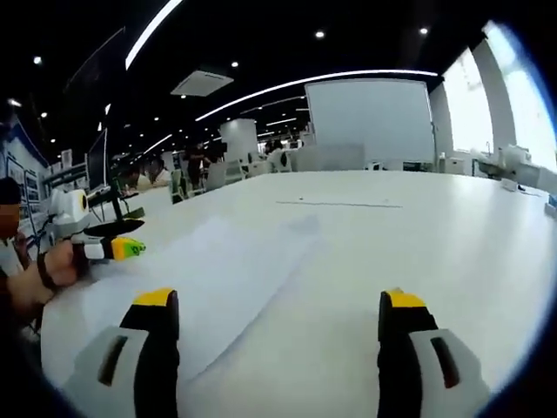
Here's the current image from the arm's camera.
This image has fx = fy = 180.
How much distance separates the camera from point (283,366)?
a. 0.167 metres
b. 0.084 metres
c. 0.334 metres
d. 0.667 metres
b. 0.084 metres
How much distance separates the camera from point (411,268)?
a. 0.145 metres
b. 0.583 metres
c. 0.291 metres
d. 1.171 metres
a. 0.145 metres
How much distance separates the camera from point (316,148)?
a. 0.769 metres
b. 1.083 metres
b. 1.083 metres
